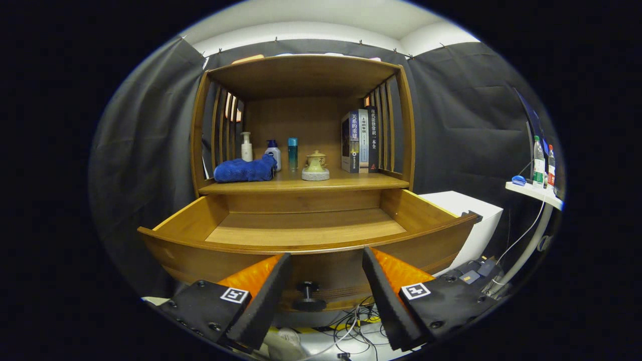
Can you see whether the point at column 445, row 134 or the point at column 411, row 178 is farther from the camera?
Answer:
The point at column 445, row 134 is further away.
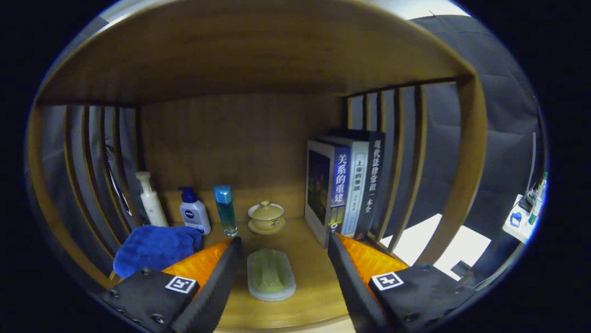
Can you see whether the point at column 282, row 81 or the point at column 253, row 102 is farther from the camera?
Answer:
The point at column 253, row 102 is further away.
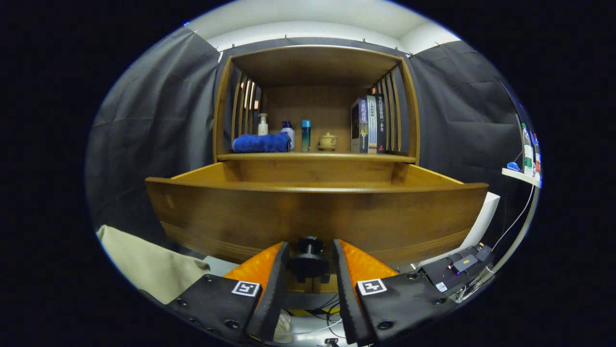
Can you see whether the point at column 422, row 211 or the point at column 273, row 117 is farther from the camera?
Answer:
The point at column 273, row 117 is further away.
